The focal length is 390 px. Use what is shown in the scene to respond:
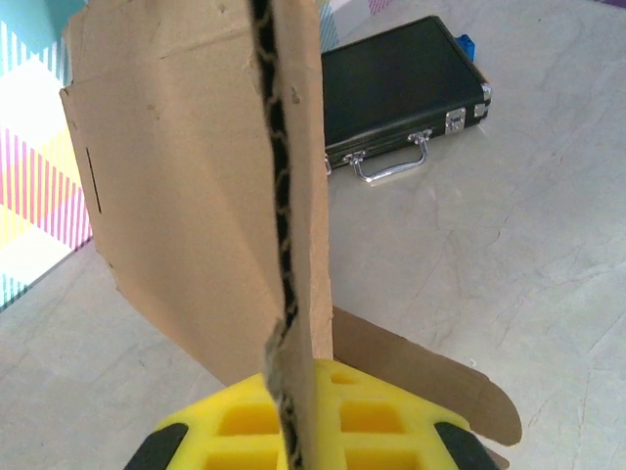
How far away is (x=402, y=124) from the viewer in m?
0.517

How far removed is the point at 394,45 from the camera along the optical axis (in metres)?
0.589

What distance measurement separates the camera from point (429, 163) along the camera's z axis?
0.542m

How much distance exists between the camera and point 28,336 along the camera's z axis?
1.875 ft

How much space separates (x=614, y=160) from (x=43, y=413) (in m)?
0.801

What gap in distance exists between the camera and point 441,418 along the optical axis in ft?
0.210

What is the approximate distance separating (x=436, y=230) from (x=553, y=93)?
0.282 meters

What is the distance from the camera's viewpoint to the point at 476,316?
0.423 m

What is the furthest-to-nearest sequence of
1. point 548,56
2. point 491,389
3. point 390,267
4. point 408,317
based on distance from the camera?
point 548,56
point 390,267
point 408,317
point 491,389

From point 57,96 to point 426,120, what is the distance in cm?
49.3

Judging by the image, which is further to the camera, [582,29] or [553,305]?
[582,29]

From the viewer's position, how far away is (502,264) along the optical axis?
0.445m

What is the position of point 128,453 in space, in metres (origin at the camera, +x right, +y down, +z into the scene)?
(-0.209, 0.254, 0.444)

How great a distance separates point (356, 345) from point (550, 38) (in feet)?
1.885

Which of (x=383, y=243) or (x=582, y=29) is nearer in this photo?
(x=383, y=243)

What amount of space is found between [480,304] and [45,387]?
0.574 m

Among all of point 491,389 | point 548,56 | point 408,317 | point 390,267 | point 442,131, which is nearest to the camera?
point 491,389

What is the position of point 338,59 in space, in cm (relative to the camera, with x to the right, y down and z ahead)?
(5.0, -28.0, 60.6)

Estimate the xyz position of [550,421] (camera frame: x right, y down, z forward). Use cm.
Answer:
(22.9, 17.5, 35.9)

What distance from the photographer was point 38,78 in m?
0.478

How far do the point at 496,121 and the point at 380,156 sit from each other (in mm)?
171

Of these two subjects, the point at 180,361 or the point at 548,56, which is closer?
the point at 180,361

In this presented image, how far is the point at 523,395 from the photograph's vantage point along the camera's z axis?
1.229 ft
